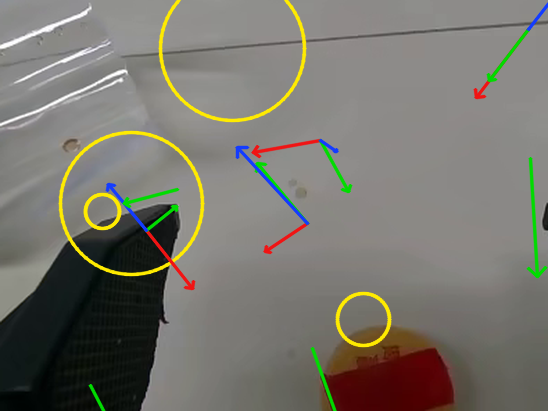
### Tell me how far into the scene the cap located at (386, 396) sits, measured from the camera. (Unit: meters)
Approx. 0.111m.

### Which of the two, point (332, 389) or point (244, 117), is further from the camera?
Point (244, 117).

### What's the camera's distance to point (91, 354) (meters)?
Approx. 0.068m.

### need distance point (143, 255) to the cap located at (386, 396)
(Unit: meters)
Approx. 0.058m.

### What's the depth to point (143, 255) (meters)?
Approx. 0.086m.

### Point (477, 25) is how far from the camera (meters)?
Approx. 0.182m.

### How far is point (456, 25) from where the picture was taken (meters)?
Approx. 0.184m.

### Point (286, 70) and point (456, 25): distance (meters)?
Approx. 0.062m.

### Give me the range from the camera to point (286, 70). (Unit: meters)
Approx. 0.185m.

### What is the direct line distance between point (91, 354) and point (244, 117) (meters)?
Approx. 0.118m.

